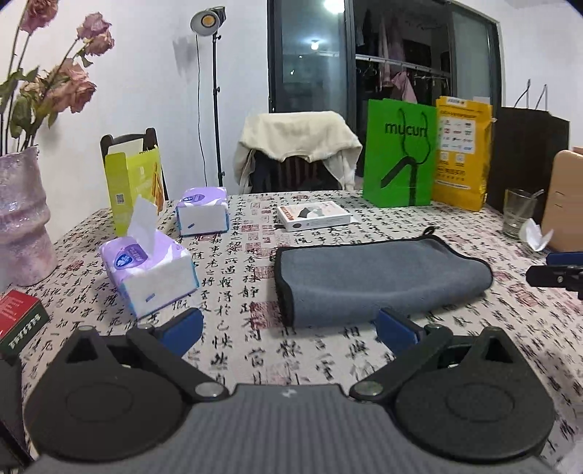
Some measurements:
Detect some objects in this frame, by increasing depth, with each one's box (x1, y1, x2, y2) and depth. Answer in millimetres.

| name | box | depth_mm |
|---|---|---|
| purple tissue pack | [100, 230, 199, 319] | 286 |
| gray cloth | [275, 235, 493, 327] | 337 |
| yellow paper box | [105, 148, 164, 237] | 422 |
| drinking glass | [502, 189, 537, 240] | 456 |
| purple tissue pack | [176, 187, 229, 236] | 491 |
| white flat box | [277, 201, 352, 232] | 535 |
| yellow plastic bag | [433, 97, 492, 211] | 595 |
| green paper bag | [363, 99, 437, 207] | 617 |
| wooden chair | [100, 128, 168, 200] | 1039 |
| wooden chair | [250, 150, 341, 193] | 1463 |

